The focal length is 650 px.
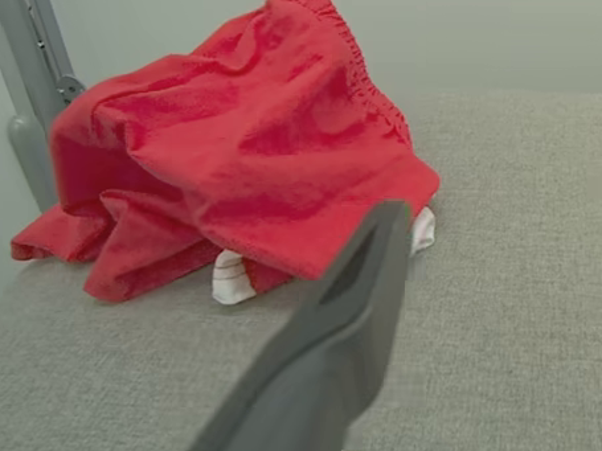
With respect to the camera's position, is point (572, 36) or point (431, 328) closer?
point (431, 328)

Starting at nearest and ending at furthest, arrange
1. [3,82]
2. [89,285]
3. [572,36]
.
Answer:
[89,285] → [572,36] → [3,82]

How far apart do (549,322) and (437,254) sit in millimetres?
69

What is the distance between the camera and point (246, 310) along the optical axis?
0.308 meters

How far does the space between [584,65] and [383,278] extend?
0.721m

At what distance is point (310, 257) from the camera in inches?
10.99

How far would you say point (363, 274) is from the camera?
0.088 metres

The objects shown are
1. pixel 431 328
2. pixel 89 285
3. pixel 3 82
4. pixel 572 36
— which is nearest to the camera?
pixel 431 328

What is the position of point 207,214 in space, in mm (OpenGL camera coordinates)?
(-35, 5, -280)

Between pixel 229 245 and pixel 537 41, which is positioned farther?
pixel 537 41

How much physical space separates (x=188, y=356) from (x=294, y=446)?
0.753 ft

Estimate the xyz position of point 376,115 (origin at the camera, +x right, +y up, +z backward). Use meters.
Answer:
(0.040, 0.059, -0.350)

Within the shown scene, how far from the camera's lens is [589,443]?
0.210 metres

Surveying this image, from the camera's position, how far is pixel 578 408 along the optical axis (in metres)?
0.221

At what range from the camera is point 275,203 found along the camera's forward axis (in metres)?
0.284

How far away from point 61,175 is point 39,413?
104mm

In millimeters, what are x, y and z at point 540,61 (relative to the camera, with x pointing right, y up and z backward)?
(278, 197, -722)

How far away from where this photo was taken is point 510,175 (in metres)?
0.353

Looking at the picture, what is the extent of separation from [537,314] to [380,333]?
0.196 meters

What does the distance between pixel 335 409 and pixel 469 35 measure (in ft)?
2.383

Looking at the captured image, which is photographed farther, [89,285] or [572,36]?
[572,36]

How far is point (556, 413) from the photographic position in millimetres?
222

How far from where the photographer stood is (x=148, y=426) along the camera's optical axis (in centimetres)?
26.9
